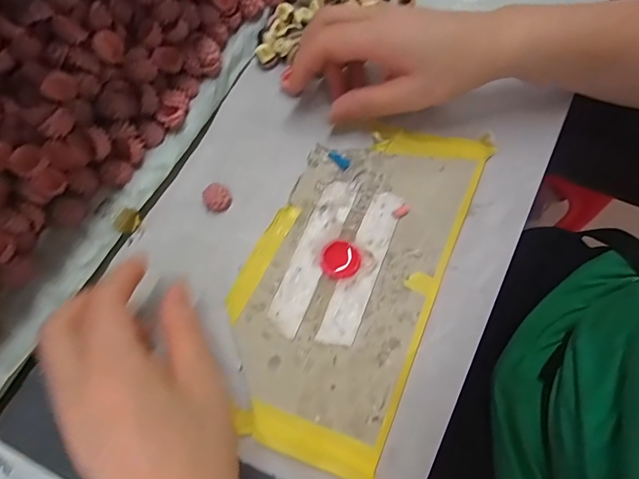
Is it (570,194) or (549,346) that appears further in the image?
(570,194)

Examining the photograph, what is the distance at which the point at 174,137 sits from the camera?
29.4cm

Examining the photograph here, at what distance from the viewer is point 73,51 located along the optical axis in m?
0.265

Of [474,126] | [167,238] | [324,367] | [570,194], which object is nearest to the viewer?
[324,367]

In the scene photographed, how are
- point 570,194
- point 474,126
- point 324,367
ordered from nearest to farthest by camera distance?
1. point 324,367
2. point 474,126
3. point 570,194

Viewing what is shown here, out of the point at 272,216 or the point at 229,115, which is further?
the point at 229,115

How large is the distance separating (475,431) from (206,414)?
12.43 inches

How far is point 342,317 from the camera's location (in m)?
0.255

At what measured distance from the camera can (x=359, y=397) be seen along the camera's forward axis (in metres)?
0.237

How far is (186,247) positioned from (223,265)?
0.095ft

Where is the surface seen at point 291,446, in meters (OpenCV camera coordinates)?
(-0.016, 0.123, 0.225)

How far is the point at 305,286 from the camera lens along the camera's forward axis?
0.867 feet

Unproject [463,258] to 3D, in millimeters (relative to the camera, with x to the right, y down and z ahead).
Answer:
(103, 14, 272)

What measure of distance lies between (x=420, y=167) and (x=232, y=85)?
0.546ft

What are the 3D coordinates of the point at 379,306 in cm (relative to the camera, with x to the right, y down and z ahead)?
(4.1, 4.6, 25.9)

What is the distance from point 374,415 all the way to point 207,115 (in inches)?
9.63

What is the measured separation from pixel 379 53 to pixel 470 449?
375mm

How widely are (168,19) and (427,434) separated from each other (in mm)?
331

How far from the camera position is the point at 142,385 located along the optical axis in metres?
0.178

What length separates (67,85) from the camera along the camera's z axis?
0.857 ft

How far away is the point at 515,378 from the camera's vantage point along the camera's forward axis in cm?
35.9

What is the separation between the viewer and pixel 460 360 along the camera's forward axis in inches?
9.61
